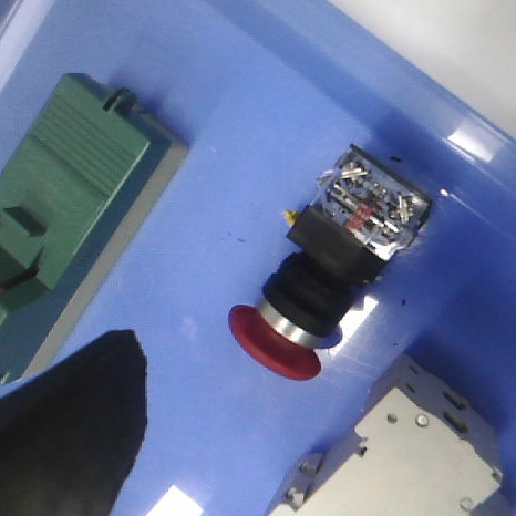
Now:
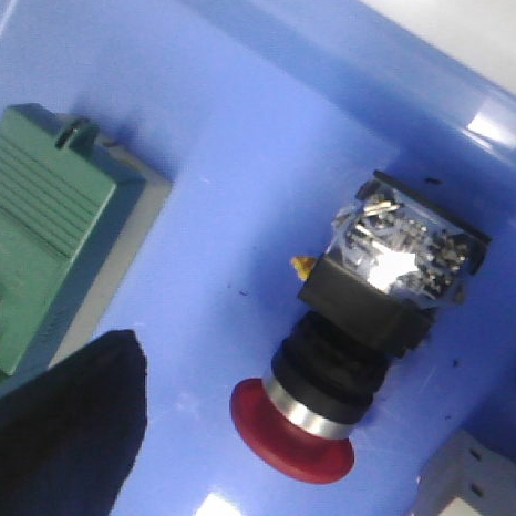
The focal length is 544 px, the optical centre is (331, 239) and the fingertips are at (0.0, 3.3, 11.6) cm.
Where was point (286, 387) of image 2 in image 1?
[273, 304]
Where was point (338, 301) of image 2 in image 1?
[316, 242]
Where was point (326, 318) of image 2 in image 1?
[307, 254]
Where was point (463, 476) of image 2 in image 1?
[401, 379]
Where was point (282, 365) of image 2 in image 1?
[271, 289]
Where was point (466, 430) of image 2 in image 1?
[408, 354]
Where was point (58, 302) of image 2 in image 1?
[94, 234]
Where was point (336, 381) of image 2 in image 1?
[312, 302]
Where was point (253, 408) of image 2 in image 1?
[246, 321]
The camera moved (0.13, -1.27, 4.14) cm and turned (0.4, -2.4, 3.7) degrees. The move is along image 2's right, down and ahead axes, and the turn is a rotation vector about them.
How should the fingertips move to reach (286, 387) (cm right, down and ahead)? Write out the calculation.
Match in image 1: (273, 304)
Lens distortion: small
With the camera's turn undone = (273, 304) rotated by (-0.4, 2.4, -3.7) degrees = (300, 310)
Shift in y = 310 − 387 = -77 px
Pixels from centre = 310 − 239 = 71 px
Depth = (focal length × move down − pixels from centre × move ahead) / shift = (544 × (-1.27) − 71 × 4.14) / (-77) = (-690.88 − 293.94) / (-77) = -984.82 / (-77) = 12.8 cm
Right of the camera = (x − centre x) × depth / focal length = (286 − 331) × 12.8 / 544 = -1.1 cm
Down from the camera = (y − centre y) × depth / focal length = (387 − 239) × 12.8 / 544 = 3.5 cm
From the fingertips = (right, down, depth) − fingertips = (-1.1, 3.5, 12.8) − (0.0, 3.3, 11.6) = (-1.1, 0.2, 1.2) cm
Would the fingertips close on that exact spot? maybe
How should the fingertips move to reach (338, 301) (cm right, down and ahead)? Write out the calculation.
Match in image 1: (316, 242)
Lens distortion: small
With the camera's turn undone = (316, 242) rotated by (-0.4, 2.4, -3.7) degrees = (339, 246)
Shift in y = 246 − 301 = -55 px
Pixels from centre = 246 − 239 = 7 px
Depth = (focal length × move down − pixels from centre × move ahead) / shift = (544 × (-1.27) − 7 × 4.14) / (-55) = (-690.88 − 28.98) / (-55) = -719.86 / (-55) = 13.1 cm
Right of the camera = (x − centre x) × depth / focal length = (338 − 331) × 13.1 / 544 = 0.2 cm
Down from the camera = (y − centre y) × depth / focal length = (301 − 239) × 13.1 / 544 = 1.5 cm
From the fingertips = (right, down, depth) − fingertips = (0.2, 1.5, 13.1) − (0.0, 3.3, 11.6) = (0.2, -1.8, 1.5) cm
Would the fingertips close on that exact spot? no
